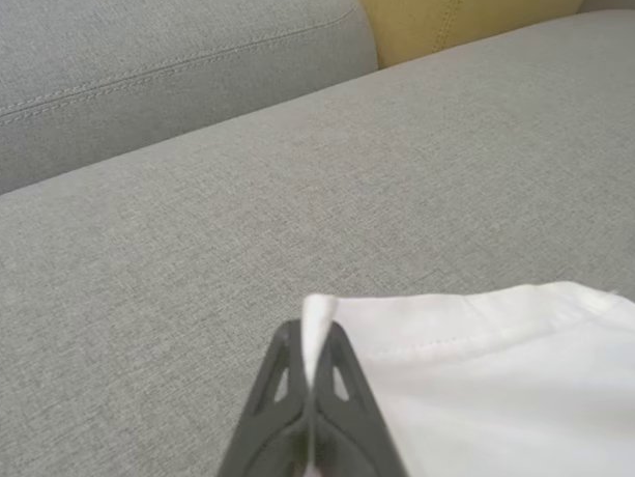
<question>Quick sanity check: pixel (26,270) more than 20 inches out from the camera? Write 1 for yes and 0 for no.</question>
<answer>0</answer>
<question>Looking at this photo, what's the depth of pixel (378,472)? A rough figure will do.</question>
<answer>3 inches.</answer>
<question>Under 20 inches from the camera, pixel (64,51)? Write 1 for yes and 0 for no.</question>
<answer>1</answer>
